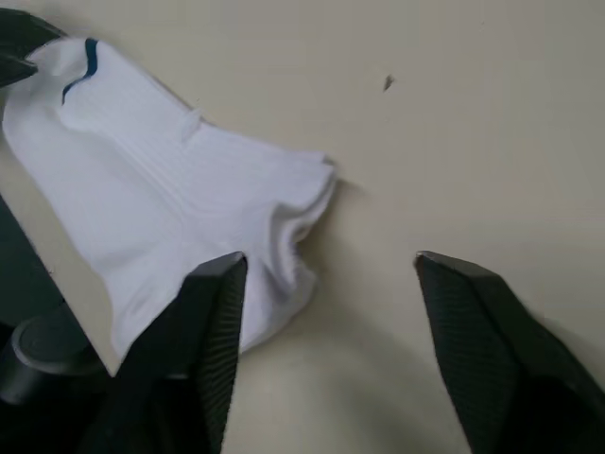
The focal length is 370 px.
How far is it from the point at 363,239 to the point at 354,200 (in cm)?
1.6

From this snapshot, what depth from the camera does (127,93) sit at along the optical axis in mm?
202

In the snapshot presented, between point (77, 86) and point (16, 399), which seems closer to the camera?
point (77, 86)

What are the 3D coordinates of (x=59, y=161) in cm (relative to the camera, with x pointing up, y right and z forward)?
(3.6, -13.6, 20.4)

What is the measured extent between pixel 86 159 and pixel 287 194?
0.128m

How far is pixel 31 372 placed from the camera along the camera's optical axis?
301 millimetres

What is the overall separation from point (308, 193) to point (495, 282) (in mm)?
74

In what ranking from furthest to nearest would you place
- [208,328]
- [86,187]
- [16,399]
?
[16,399], [86,187], [208,328]

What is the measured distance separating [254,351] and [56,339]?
273 millimetres

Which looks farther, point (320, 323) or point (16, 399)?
point (16, 399)

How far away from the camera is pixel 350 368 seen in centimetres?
11.6

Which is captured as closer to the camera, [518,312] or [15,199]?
[518,312]

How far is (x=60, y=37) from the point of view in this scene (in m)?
0.239

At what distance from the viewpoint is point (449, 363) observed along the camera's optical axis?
3.20 inches

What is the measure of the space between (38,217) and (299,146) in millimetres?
156

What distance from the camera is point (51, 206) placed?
0.649ft

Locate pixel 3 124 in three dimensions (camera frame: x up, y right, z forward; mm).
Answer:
(66, -193, 236)

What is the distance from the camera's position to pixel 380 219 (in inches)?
5.21

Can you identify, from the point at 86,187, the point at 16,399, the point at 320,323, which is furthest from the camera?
the point at 16,399

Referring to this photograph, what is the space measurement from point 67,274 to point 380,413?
0.158 metres

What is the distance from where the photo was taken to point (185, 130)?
0.587 ft

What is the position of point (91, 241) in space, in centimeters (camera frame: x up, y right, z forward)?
(-0.8, -10.0, 17.4)

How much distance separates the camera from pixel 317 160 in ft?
0.469
